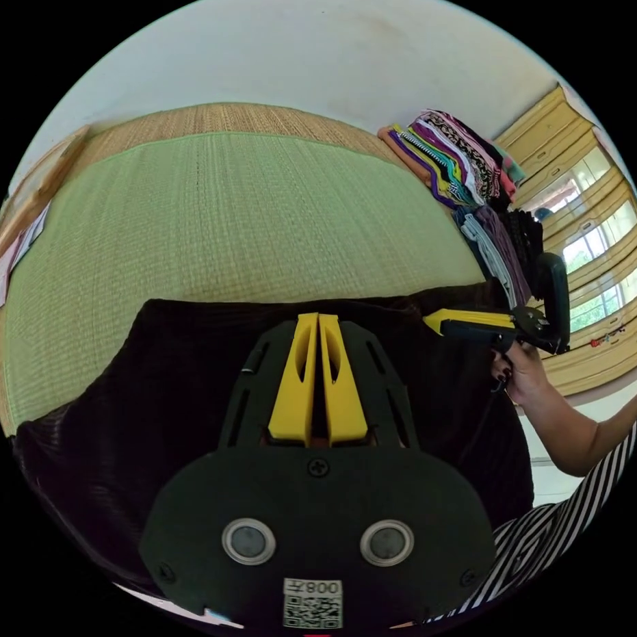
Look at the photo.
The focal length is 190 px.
Q1. Let me know the depth of pixel (469, 213). Measure in centimetres. No need to be exact.
A1. 55

Q2. Let me know the depth of pixel (330, 462). Measure in centimetres. No need to be exact.
A2. 5

Q3. Let me know the depth of pixel (431, 281). Measure in centimetres. No need to be exact.
A3. 38

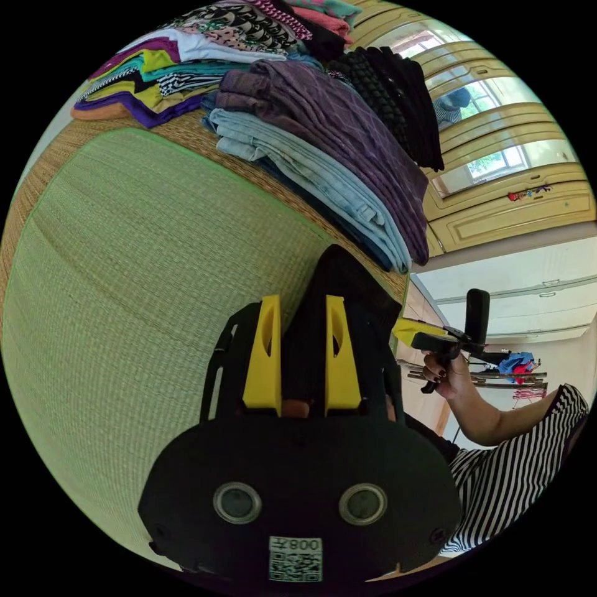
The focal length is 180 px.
Q4. Let me know the depth of pixel (155, 244). Measure in centimetres. No need to be exact.
A4. 16

Q5. Let me know the depth of pixel (209, 336). Measure in centimetres. No need to be exact.
A5. 19

Q6. Let me know the depth of pixel (241, 203). Measure in centimetres. No need to be exact.
A6. 22

